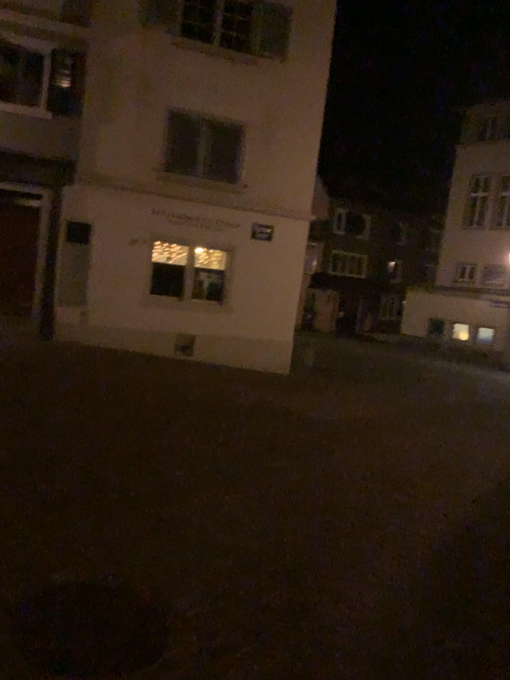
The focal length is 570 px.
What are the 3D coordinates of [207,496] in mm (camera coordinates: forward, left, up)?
(4500, 371, -1301)

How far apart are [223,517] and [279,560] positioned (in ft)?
2.07

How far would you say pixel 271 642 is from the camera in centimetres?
279

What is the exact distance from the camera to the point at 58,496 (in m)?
3.95

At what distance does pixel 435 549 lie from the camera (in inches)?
172

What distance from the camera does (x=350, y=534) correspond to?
14.3 ft

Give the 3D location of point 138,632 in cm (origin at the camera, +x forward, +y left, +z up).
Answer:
(266, 54, -140)

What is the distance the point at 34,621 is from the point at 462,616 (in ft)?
7.97

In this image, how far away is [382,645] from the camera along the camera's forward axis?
299 cm

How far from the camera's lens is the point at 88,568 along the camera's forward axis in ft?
10.2

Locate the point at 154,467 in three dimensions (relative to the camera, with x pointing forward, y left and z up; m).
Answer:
(4.88, 0.86, -1.16)

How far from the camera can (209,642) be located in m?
2.70

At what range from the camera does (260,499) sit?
4.68 meters

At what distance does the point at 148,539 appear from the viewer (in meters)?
3.60
